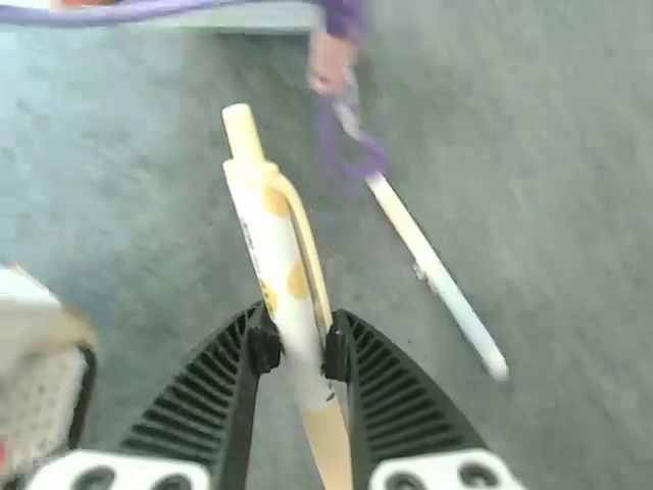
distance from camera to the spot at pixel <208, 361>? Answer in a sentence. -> The distance from the camera to the spot at pixel <208, 361> is 10.4 centimeters.
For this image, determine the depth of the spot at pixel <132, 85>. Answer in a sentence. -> Measured from the camera, the spot at pixel <132, 85> is 30.8 centimeters away.
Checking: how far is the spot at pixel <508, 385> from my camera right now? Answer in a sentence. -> Seen from the camera, the spot at pixel <508, 385> lies at a depth of 28.4 centimeters.
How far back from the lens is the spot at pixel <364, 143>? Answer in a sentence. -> From where the picture was taken, the spot at pixel <364, 143> is about 30.7 centimeters away.
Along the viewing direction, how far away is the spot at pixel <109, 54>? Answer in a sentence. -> Measured from the camera, the spot at pixel <109, 54> is 31.1 centimeters away.
